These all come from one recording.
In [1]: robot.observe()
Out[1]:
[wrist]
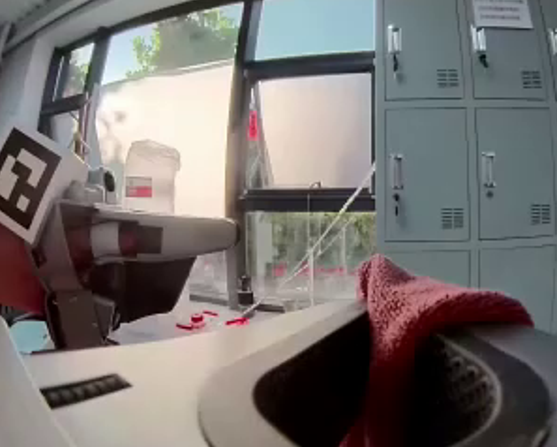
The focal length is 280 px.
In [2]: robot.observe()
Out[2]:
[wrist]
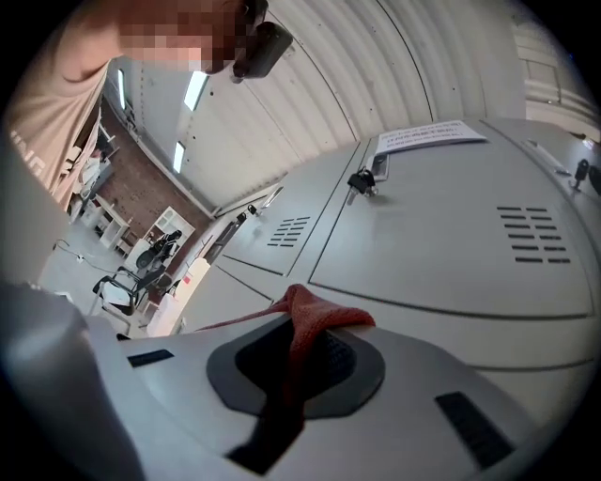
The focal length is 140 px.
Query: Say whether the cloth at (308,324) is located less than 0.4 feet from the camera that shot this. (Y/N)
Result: Y.
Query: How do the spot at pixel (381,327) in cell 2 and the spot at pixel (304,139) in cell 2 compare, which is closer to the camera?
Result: The spot at pixel (381,327) in cell 2 is nearer the lens.
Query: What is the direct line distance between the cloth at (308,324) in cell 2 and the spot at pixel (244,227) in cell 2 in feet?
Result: 1.2 feet or so.
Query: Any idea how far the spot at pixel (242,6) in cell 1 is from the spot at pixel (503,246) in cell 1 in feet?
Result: Roughly 7.1 feet in a straight line.
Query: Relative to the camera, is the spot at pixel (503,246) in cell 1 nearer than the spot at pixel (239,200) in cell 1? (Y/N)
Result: Y.
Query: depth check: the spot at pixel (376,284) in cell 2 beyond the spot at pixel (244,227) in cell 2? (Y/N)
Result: N.
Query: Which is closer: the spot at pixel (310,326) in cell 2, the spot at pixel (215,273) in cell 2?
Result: The spot at pixel (310,326) in cell 2 sits closer.
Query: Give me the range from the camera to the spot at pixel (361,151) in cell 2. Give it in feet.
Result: The camera is 1.0 feet from the spot at pixel (361,151) in cell 2.
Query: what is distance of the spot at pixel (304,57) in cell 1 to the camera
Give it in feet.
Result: Its depth is about 5.1 feet.
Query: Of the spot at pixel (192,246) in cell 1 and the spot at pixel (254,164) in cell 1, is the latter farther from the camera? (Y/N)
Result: Y.
